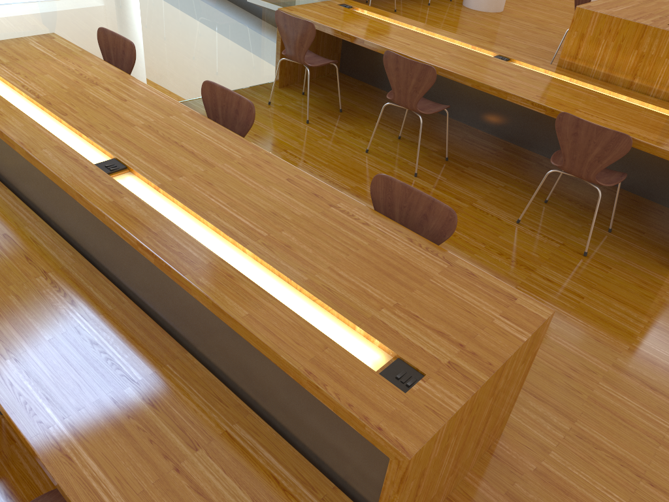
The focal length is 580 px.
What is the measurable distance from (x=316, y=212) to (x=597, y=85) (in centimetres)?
245

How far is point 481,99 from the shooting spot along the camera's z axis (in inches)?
169

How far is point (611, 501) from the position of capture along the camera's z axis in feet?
6.41

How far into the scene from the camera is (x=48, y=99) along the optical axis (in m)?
2.65

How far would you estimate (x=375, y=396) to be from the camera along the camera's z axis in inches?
56.8

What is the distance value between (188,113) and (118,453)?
162cm

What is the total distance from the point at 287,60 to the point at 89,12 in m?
1.55

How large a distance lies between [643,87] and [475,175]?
113 centimetres

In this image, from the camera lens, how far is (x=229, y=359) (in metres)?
1.76

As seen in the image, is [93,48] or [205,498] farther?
[93,48]

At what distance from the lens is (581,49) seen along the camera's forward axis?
3.73 m

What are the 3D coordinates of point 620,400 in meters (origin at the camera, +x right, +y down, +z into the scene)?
(1.15, 0.60, 2.32)

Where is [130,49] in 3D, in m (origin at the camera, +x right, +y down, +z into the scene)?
(-1.10, -1.09, 3.14)

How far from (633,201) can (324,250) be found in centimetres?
267

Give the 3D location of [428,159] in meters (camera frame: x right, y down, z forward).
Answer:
(0.64, -0.62, 3.91)

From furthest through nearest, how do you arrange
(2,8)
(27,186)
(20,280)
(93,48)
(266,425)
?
(93,48), (2,8), (27,186), (20,280), (266,425)

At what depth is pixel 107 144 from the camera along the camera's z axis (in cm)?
236

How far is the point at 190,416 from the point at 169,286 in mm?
416

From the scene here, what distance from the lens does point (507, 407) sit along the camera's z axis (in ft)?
6.42

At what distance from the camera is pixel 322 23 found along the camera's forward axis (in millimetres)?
4116

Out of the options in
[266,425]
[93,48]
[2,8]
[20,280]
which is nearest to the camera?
[266,425]

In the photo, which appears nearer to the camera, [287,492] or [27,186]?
[287,492]

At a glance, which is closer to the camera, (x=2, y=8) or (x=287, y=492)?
(x=287, y=492)
